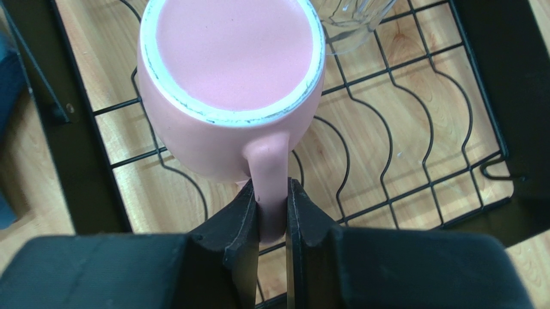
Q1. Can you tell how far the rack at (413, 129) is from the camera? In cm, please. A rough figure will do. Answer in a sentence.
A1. Seen from the camera, the rack at (413, 129) lies at a depth of 23 centimeters.

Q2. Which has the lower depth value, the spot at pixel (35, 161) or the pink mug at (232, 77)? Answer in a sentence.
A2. Comparing the spot at pixel (35, 161) and the pink mug at (232, 77), the smaller distance from the camera belongs to the pink mug at (232, 77).

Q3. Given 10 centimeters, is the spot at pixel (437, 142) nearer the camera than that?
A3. no

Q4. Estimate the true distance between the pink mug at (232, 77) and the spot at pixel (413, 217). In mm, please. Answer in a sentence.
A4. The pink mug at (232, 77) and the spot at pixel (413, 217) are 205 millimeters apart.

